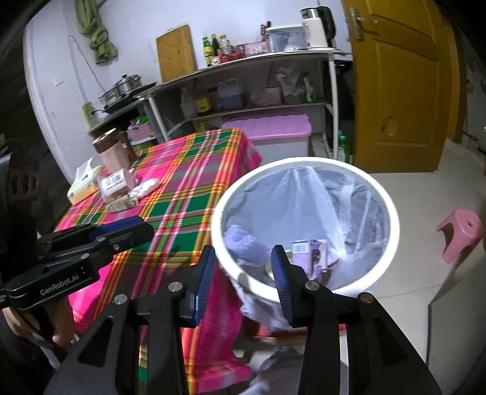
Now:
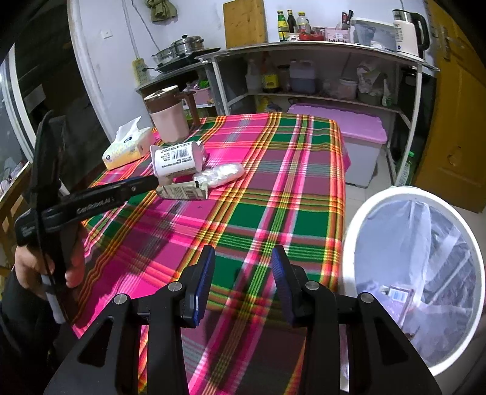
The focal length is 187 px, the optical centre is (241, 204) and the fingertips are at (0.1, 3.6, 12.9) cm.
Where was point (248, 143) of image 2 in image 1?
[167, 163]
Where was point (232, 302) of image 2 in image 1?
[147, 258]
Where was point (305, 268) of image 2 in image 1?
[190, 229]
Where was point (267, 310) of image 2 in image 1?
[166, 259]
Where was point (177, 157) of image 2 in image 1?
[115, 180]
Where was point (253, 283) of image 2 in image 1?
[159, 245]
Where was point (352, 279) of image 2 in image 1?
[217, 228]
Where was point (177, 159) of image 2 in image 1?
[115, 182]
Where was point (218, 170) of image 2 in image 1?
[142, 185]
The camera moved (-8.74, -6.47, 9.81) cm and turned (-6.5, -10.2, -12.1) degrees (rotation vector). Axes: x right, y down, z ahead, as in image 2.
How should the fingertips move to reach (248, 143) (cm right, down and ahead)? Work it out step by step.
In image 1: (167, 163)
Lens distortion: too large to triangulate
Depth by eye ≈ 34.1 cm
Right of the camera ≈ 1.2 cm
Down from the camera ≈ -11.4 cm
From the fingertips = (right, down, depth) − fingertips = (1.2, -11.4, 34.1) − (0.1, 3.6, 12.9) = (1.1, -15.0, 21.2) cm
Between the fingers? no
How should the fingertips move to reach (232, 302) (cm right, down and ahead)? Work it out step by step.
In image 1: (147, 258)
Lens distortion: large, but it mostly cancels out here
Without the rotation = (147, 258) rotated by (6.5, 10.2, 12.1) degrees = (181, 217)
Shift in y = 217 − 302 = -85 px
Pixels from centre = 217 − 204 = 13 px
Depth = (focal length × move down − pixels from centre × move ahead) ÷ shift = (187 × (-6.47) − 13 × 9.81) ÷ (-85) = (-1209.89 − 127.53) ÷ (-85) = -1337.42 ÷ (-85) = 15.7 cm
Right of the camera ≈ -0.8 cm
Down from the camera ≈ 9.1 cm
From the fingertips = (right, down, depth) − fingertips = (-0.8, 9.1, 15.7) − (0.1, 3.6, 12.9) = (-0.9, 5.5, 2.8) cm
Between the fingers? no
